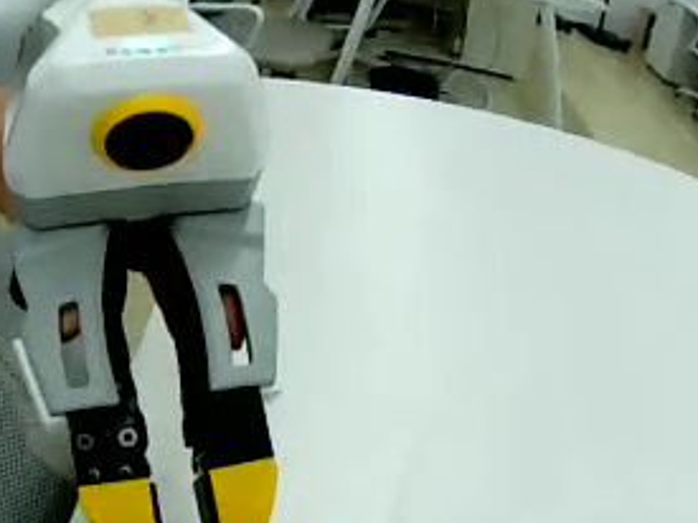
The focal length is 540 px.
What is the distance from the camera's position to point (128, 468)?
13.2 centimetres

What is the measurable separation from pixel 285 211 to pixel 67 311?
378 mm

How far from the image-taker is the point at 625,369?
44.2 centimetres

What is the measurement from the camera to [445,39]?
2811 mm

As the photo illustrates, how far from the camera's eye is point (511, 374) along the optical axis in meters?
0.415

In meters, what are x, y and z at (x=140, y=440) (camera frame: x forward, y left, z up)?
(0.138, 0.058, -0.051)

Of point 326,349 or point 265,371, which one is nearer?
point 265,371

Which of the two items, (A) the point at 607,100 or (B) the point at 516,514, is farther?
(A) the point at 607,100

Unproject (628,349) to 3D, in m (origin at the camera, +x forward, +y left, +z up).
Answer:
(0.460, -0.274, -0.071)

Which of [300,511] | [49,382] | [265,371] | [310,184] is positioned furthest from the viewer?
[310,184]

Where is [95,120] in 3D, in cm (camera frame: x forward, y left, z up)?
(11.6, 5.9, 3.6)

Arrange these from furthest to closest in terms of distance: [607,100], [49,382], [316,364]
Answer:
1. [607,100]
2. [316,364]
3. [49,382]

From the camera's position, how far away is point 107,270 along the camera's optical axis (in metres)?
0.155

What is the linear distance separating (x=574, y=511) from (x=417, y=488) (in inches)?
4.96

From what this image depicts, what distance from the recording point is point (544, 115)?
2524 mm

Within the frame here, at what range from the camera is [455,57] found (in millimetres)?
2737

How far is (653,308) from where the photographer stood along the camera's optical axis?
51.0 cm

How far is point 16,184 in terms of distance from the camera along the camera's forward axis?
0.411 ft

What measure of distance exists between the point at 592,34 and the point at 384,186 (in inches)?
183.42

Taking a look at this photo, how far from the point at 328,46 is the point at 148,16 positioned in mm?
1908

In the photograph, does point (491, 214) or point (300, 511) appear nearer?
point (300, 511)

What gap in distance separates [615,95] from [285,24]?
2378mm

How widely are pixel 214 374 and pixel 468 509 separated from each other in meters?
0.248
